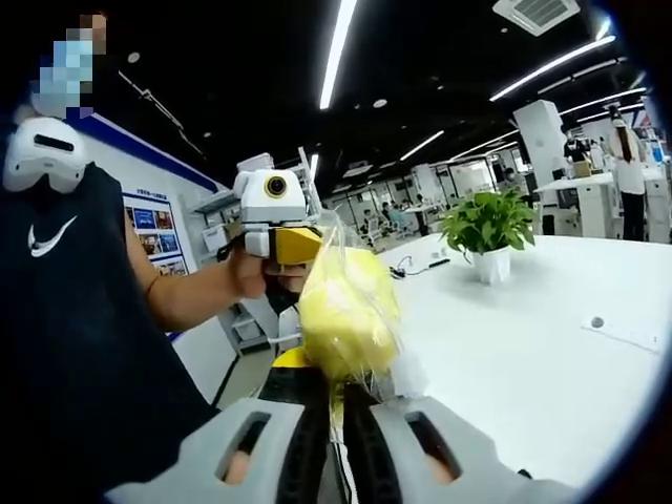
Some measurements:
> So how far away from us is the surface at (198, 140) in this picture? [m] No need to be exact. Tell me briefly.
About 2.3 metres.
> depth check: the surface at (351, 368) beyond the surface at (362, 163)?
Nope
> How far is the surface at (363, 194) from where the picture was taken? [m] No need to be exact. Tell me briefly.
Roughly 5.3 metres.
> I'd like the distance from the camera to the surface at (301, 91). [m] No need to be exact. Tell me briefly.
Approximately 2.2 metres.
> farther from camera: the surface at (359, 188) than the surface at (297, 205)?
Yep
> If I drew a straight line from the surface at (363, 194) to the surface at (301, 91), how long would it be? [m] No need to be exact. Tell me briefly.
Straight line: 3.4 metres.
